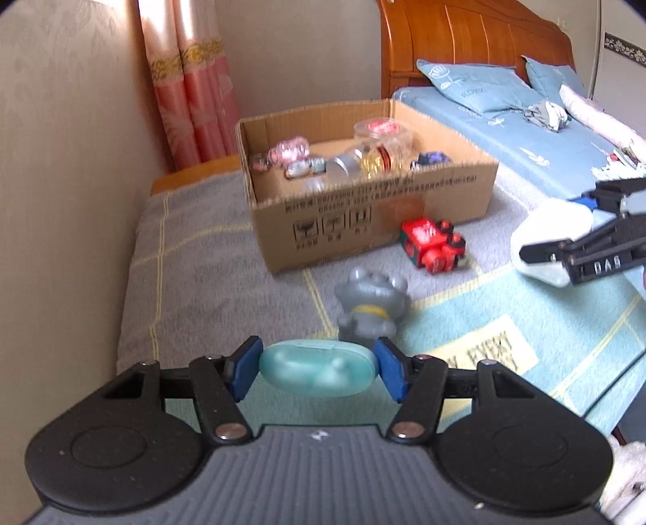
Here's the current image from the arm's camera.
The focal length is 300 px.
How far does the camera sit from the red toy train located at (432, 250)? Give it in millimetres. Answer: 252 millimetres
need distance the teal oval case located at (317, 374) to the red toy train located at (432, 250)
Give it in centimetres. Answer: 17.5 centimetres
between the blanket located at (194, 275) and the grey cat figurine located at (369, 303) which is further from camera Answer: the blanket
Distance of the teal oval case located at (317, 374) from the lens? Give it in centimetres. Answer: 12.2 centimetres
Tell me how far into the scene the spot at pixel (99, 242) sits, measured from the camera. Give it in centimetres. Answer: 25.6 centimetres
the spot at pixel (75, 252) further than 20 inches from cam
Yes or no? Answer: no
